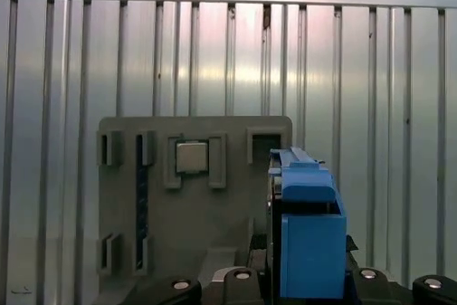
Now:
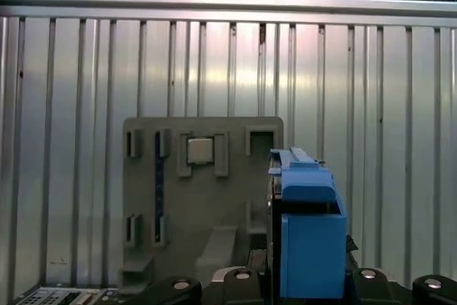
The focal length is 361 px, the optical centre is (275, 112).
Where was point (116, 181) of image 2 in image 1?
[91, 194]
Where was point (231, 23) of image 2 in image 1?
[229, 3]
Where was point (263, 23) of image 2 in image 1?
[268, 4]
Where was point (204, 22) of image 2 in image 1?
[197, 2]
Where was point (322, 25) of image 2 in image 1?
[338, 7]
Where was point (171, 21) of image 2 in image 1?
[157, 1]
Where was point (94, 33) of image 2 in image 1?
[64, 15]
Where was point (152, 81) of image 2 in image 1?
[134, 74]
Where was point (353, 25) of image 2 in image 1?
[375, 7]
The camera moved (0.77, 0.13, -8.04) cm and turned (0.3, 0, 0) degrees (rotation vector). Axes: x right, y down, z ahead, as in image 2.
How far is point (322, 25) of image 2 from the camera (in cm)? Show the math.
Same point in image 1: (338, 7)
Lens distortion: small
Without the rotation = (338, 7) rotated by (-0.3, 0, 0) degrees = (338, 9)
Disparity in x = 338 - 322 = 16 px
Pixels from centre = 338 - 275 = 63 px
Depth = (focal length * move right - pixels from centre * move ahead) / disparity = (361 * 0.77 - 63 * (-8.04)) / 16 = (277.97 - (-506.52)) / 16 = 784.49 / 16 = 49.0 cm
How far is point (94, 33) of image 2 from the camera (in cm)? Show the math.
Same point in image 1: (64, 15)
Lens distortion: small
Without the rotation = (64, 15) rotated by (-0.3, 0, 0) degrees = (64, 17)
Disparity in x = 64 - 94 = -30 px
Pixels from centre = 64 - 275 = -211 px
Depth = (focal length * move right - pixels from centre * move ahead) / disparity = (361 * 0.77 - (-211) * (-8.04)) / (-30) = (277.97 - 1696.44) / (-30) = -1418.47 / (-30) = 47.3 cm
